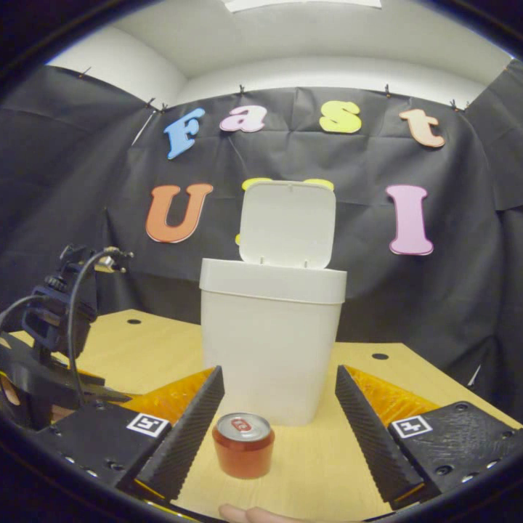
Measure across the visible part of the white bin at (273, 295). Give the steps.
True size ≈ 18.2 cm
Edge pixels: (202, 294), (340, 309)
Size in the image = √((340 − 202)² + (309 − 294)²) = 139 px
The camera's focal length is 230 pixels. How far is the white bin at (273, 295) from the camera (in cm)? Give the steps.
Depth = focal length × true size ÷ size in the image = 230 × 18.2 ÷ 139 = 30.1 cm
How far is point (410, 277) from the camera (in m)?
0.739
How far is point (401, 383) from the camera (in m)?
0.452
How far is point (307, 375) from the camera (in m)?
0.289
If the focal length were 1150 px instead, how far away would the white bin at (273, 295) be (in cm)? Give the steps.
Depth = focal length × true size ÷ size in the image = 1150 × 18.2 ÷ 139 = 150.6 cm
